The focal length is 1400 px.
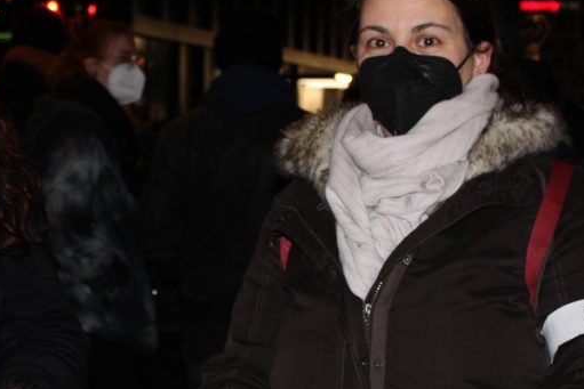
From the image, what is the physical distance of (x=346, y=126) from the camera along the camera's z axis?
2955 mm

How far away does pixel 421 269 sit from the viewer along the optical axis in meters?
2.61

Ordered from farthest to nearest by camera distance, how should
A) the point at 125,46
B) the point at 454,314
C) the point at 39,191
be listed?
the point at 125,46 → the point at 39,191 → the point at 454,314

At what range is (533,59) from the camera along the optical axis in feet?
17.8

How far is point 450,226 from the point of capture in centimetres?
264

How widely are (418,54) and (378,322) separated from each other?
1.88ft

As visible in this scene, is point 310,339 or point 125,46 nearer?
point 310,339

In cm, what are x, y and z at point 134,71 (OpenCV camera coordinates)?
(-78, -61, 695)

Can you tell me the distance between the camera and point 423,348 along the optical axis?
2.58 metres

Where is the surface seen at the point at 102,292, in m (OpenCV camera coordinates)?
(-0.86, 0.44, 6.26)

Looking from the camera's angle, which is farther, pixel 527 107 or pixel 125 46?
pixel 125 46

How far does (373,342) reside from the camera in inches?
102

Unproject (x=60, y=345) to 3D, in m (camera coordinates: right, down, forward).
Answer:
(-0.48, 0.31, 2.89)

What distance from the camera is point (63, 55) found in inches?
267

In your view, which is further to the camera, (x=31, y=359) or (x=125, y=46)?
(x=125, y=46)

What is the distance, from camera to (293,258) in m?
2.82

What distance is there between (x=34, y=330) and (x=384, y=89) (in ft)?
2.88

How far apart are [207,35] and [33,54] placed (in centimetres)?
3457

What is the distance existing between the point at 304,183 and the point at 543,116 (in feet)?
1.64

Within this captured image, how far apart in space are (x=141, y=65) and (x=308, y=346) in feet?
16.9

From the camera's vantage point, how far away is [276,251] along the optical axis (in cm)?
288

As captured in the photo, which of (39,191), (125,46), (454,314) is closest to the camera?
(454,314)

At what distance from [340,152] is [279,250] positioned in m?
0.24
